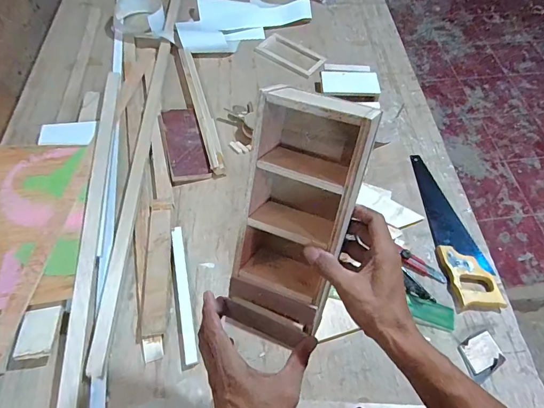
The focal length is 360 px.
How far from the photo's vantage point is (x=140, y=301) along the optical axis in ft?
2.329

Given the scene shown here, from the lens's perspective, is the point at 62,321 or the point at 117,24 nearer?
the point at 62,321

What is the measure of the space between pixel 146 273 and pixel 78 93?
58.7cm

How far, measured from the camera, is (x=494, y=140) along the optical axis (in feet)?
5.785

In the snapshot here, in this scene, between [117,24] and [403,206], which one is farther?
[117,24]

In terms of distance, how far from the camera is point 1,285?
0.692 m

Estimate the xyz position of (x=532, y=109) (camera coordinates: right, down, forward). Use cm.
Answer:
(148.7, -54.1, 192.4)

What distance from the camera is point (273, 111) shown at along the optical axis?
36.5 cm

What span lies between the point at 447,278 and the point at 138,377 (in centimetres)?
63.1

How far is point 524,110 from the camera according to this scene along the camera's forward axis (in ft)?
6.249

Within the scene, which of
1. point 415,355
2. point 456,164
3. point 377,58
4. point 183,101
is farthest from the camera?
point 456,164

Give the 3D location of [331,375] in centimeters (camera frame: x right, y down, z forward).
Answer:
(11.1, 31.4, 65.0)

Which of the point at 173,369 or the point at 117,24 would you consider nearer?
the point at 173,369

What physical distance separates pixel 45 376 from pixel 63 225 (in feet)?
0.890

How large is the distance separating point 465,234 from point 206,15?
3.459 feet

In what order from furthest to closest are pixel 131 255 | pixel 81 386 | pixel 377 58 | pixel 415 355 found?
pixel 377 58, pixel 131 255, pixel 81 386, pixel 415 355

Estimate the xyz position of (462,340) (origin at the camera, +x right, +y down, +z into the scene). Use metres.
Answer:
(0.375, 0.269, 0.675)

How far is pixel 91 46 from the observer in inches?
44.97

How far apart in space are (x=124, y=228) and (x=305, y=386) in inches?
19.02

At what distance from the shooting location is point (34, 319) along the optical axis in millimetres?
679

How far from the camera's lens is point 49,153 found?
0.848m

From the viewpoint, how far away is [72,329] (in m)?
0.658

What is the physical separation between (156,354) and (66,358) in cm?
14.0
